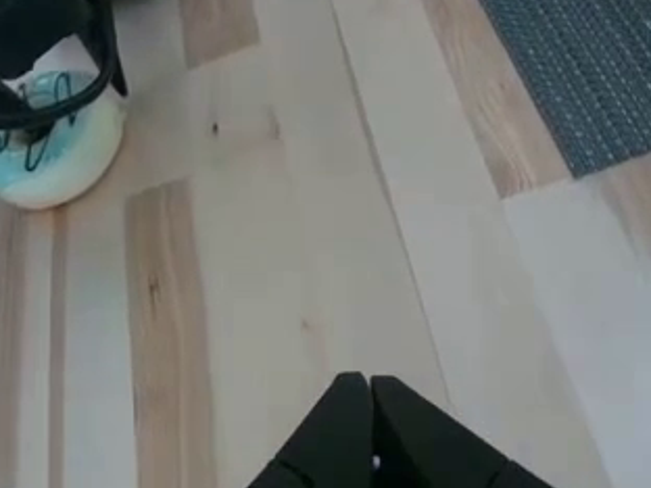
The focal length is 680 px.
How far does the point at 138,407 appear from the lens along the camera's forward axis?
29.3 centimetres

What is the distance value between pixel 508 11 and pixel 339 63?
87mm

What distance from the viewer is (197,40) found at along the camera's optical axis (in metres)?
0.399

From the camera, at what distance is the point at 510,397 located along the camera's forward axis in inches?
9.87

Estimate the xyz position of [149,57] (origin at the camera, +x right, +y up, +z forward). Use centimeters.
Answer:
(-10.5, 11.1, 40.5)

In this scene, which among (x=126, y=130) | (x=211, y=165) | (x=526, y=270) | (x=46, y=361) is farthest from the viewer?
(x=126, y=130)

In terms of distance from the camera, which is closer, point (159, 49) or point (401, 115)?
point (401, 115)

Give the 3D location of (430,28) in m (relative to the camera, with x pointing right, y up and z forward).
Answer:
(0.053, 0.109, 0.351)

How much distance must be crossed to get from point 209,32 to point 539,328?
25.7 cm

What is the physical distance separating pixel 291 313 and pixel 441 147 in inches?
4.05

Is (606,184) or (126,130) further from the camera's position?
(126,130)

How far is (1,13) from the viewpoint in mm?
259

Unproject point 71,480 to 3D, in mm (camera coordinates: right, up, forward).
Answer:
(-111, -103, 285)

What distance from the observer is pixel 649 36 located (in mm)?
310

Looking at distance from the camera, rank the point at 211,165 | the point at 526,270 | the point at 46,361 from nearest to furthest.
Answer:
the point at 526,270 < the point at 46,361 < the point at 211,165

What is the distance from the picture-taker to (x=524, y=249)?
0.278 m

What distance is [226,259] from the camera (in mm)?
318

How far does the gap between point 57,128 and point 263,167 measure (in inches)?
4.47

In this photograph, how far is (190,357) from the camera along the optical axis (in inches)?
11.72

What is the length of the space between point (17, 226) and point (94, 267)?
6.6 centimetres

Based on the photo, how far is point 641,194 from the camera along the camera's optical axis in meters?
0.275

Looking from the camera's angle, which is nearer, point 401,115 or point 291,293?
point 291,293
